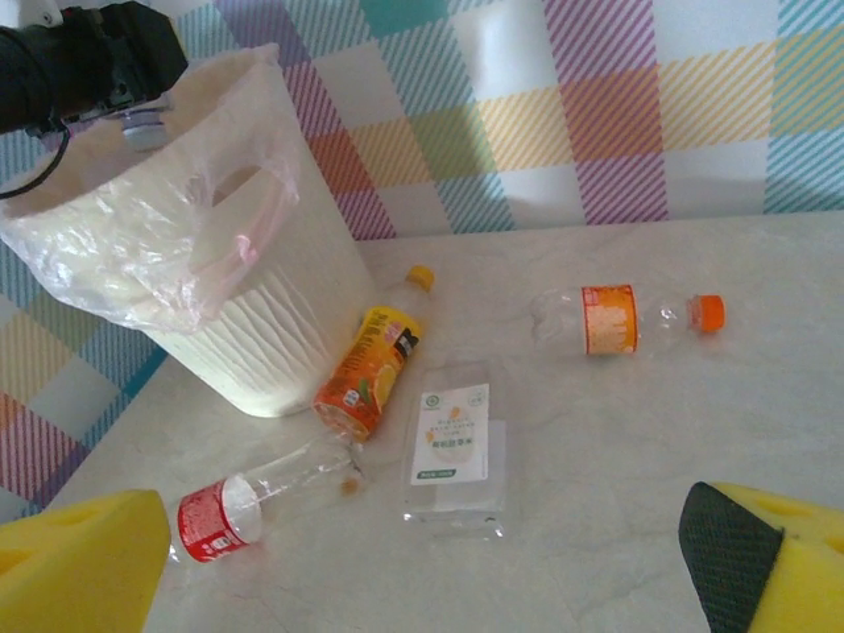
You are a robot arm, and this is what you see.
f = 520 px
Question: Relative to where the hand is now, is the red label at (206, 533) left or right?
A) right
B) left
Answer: B

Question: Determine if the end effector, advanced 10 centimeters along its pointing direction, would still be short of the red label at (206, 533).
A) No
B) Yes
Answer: B

